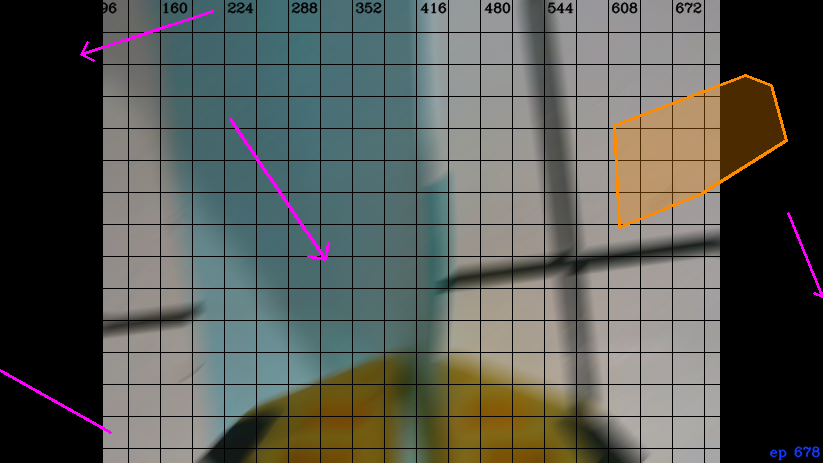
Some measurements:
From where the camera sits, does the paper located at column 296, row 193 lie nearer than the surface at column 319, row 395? No
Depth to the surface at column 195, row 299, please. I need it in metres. About 0.116m.
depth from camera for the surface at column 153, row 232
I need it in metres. 0.114m, roughly.
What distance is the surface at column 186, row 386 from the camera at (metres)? 0.121m.
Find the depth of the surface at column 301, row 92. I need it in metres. The depth is 0.103m.
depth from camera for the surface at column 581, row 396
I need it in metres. Estimated at 0.107m.
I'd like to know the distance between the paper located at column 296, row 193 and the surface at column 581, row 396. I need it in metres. Just about 0.099m.
